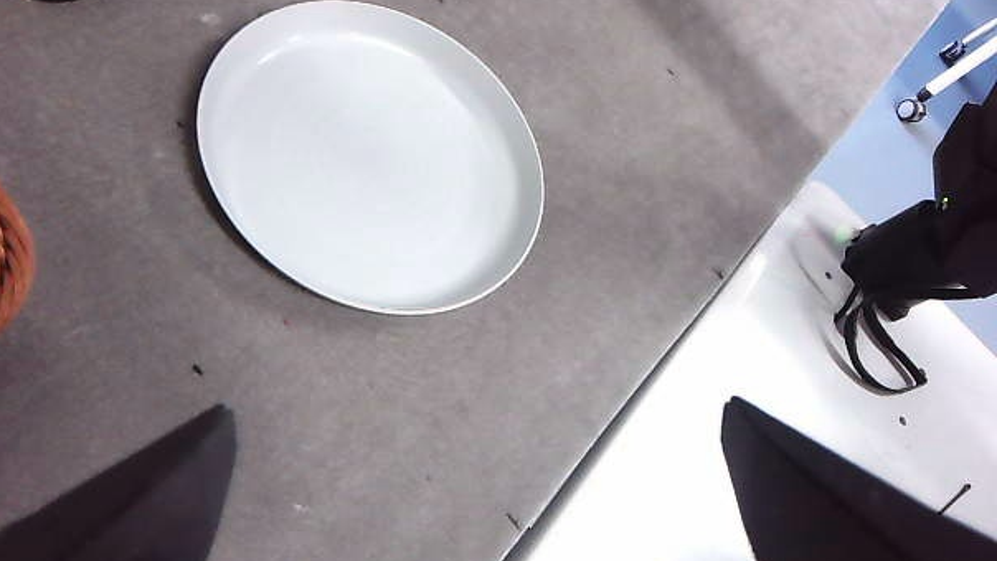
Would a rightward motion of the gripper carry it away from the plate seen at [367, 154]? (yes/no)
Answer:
Yes.
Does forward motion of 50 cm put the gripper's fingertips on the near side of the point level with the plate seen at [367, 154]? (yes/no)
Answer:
No.
